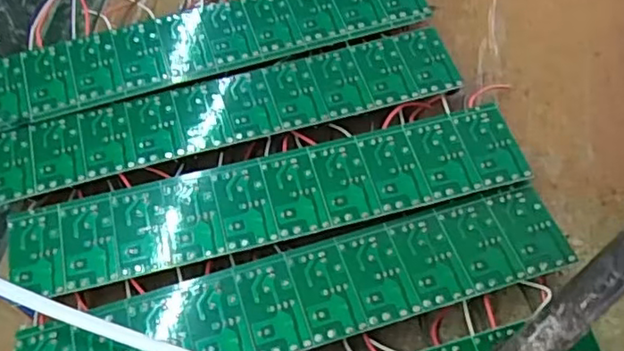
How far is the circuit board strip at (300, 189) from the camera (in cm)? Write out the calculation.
Edge pixels: (7, 262), (516, 142)
Physical size: about 20.5 cm
Size in pixels = sqrt((516 - 7)^2 + (262 - 142)^2) = 523 px
Focal length: about 600 px
Depth = focal length * physical size / size in pixels = 600 * 20.5 / 523 = 23.5 cm
